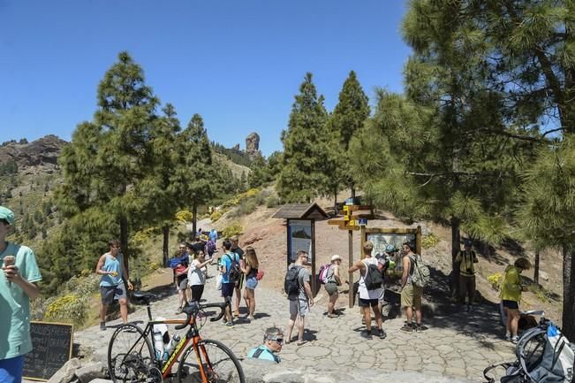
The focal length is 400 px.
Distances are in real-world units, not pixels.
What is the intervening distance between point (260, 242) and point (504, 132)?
15.0 metres

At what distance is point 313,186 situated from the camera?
24.9 metres

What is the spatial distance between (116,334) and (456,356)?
5.21m

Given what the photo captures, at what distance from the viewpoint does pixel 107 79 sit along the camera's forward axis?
448 inches

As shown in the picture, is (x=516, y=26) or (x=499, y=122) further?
(x=499, y=122)

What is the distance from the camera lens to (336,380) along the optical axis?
415 cm

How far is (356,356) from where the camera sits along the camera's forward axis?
6559mm

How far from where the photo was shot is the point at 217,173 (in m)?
30.1

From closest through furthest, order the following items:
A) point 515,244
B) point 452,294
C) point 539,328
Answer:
point 539,328, point 452,294, point 515,244

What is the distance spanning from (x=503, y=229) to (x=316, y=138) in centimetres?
1999

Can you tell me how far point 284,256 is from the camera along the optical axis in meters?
16.9

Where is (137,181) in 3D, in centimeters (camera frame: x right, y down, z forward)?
(-438, -28, 1164)

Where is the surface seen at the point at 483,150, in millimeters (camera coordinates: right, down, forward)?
(3728, -773, 7594)

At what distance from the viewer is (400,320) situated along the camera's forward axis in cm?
862

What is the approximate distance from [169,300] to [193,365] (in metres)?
7.88

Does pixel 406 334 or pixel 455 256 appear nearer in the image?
pixel 406 334

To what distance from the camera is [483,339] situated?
24.2ft

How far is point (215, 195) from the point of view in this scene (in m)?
28.0

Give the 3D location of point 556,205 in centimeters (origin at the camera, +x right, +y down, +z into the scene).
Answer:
(308, 16, 457)

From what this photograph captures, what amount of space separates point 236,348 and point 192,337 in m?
3.11

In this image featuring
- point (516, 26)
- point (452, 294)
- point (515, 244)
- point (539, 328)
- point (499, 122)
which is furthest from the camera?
point (515, 244)

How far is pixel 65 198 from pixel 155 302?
3.90 meters
